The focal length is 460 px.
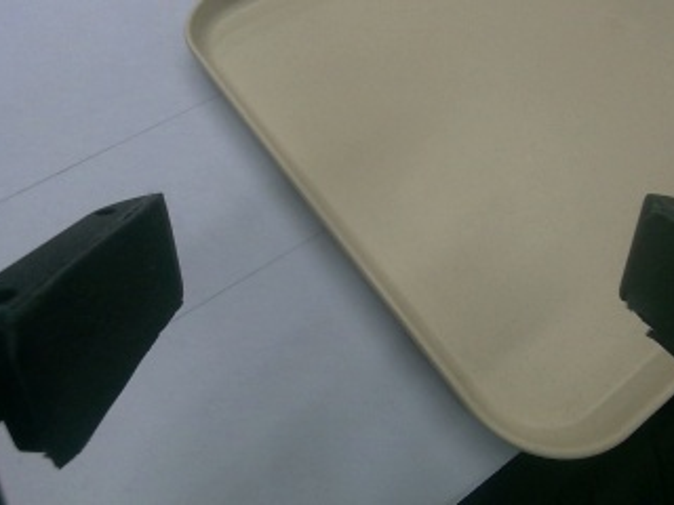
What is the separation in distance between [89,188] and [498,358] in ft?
0.587

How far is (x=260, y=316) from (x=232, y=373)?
0.022 metres

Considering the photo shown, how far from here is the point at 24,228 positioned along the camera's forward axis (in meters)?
0.192

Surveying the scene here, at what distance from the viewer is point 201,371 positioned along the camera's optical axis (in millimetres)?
165

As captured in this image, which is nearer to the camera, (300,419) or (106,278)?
(106,278)

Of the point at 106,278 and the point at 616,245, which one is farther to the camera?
the point at 616,245

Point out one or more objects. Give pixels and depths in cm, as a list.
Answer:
- cream tray (512,190): 18.6 cm

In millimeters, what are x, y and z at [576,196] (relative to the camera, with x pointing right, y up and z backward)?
(100, 23, -184)

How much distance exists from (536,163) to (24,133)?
228 millimetres

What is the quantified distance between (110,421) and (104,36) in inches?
7.40

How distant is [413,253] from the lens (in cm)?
17.7

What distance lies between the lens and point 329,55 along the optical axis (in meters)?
0.221

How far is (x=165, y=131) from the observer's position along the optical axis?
0.209m

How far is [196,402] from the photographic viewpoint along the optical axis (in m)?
0.160

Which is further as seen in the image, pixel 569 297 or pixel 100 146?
pixel 100 146

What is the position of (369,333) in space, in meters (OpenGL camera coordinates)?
(0.012, -0.030, -0.166)

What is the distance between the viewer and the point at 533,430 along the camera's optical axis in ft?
0.486

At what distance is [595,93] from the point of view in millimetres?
204
